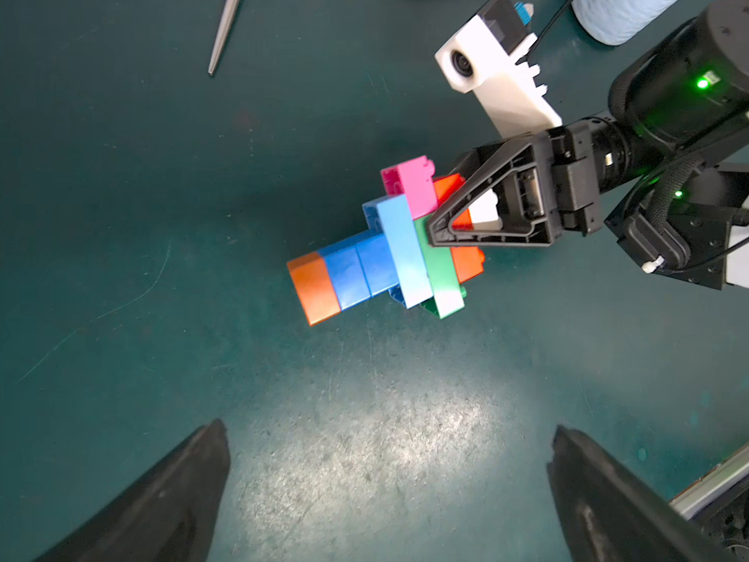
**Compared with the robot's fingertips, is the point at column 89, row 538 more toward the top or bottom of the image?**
bottom

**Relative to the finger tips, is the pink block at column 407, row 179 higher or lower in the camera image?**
higher

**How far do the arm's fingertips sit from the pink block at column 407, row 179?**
13.7 cm

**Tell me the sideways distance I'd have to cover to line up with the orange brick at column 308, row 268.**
4.4 cm to the left

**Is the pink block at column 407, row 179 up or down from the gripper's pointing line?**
up

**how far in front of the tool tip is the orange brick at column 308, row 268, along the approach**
9.7 cm

